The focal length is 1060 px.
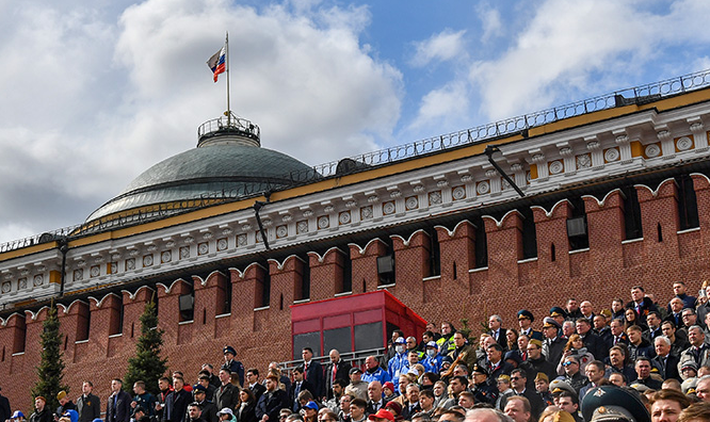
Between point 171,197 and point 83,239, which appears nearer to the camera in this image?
point 83,239

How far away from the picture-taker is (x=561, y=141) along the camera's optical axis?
86.9 feet

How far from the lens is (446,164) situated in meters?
27.5

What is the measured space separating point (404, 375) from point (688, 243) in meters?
9.48

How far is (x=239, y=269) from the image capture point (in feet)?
81.6

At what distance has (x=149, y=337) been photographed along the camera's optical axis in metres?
23.3

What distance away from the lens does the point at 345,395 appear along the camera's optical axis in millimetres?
13489

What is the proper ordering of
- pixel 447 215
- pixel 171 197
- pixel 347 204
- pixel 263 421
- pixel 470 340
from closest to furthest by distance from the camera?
pixel 263 421, pixel 470 340, pixel 447 215, pixel 347 204, pixel 171 197

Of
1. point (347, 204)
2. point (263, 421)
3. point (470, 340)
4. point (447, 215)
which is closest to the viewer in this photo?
point (263, 421)

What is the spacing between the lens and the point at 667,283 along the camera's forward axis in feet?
68.1

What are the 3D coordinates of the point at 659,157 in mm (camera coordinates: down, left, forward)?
(-1229, -7042, 25573)

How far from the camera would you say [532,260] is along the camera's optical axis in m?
22.1

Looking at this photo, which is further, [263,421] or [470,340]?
[470,340]

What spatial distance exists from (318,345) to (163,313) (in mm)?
5512

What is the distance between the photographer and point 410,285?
2295cm

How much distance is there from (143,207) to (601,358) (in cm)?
2673

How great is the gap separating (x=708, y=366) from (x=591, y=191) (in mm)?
11588

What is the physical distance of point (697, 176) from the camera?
69.4 feet

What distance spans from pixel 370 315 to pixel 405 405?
8622mm

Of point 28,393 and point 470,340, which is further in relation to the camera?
point 28,393

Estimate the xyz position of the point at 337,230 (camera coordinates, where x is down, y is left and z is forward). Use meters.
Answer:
(0.53, 0.48, 28.54)

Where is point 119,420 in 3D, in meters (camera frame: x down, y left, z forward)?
(3.50, 3.92, 17.23)

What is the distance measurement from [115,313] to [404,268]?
7759mm
